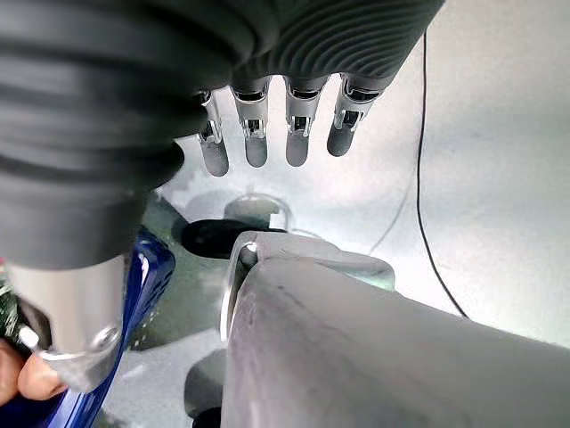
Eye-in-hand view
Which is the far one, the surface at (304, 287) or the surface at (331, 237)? surface at (331, 237)
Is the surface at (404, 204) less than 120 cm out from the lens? yep
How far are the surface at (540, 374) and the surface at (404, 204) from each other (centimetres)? 53.2
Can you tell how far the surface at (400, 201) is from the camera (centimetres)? 56.1
